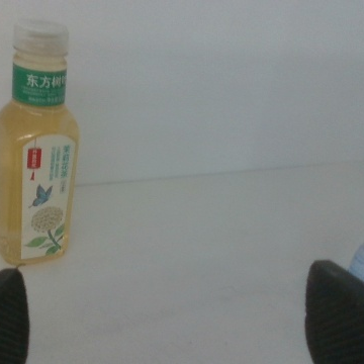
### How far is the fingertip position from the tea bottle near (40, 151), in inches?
About 10.4 inches

